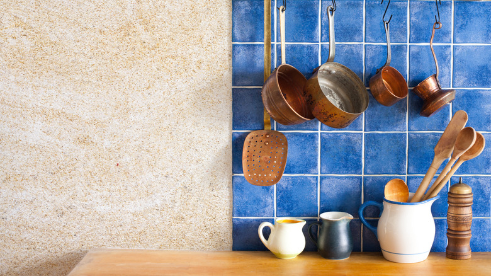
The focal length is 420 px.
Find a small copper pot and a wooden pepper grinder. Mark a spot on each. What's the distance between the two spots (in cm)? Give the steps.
Small copper pot: at (285, 89), depth ~ 98.1 cm
Wooden pepper grinder: at (459, 221), depth ~ 92.3 cm
Difference across the image ~ 47.8 cm
Depth difference = 98.1 - 92.3 = 5.8 cm
Distance = sqrt(difference across the image**2 + depth difference**2) = sqrt(47.8**2 + 5.8**2) = 48.2 cm
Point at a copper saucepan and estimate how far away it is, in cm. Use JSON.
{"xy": [335, 89], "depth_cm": 97.7}
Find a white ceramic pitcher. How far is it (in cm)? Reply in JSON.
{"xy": [403, 229], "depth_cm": 90.0}
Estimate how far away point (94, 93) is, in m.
0.990
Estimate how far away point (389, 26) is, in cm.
98.1
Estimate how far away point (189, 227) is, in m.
0.997
